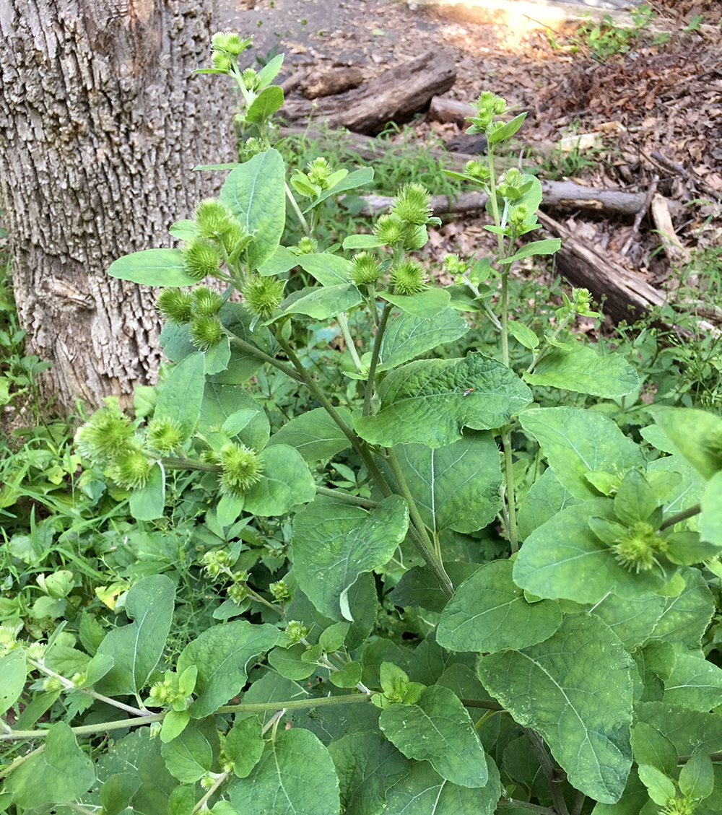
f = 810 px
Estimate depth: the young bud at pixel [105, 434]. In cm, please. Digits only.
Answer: 52.4
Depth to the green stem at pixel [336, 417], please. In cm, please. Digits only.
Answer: 61.5
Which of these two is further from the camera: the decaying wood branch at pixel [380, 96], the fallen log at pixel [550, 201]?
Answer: decaying wood branch
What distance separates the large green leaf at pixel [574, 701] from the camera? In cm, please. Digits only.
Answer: 61.0
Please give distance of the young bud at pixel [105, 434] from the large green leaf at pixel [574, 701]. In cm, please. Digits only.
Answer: 39.6
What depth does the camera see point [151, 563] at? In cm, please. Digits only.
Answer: 127.5
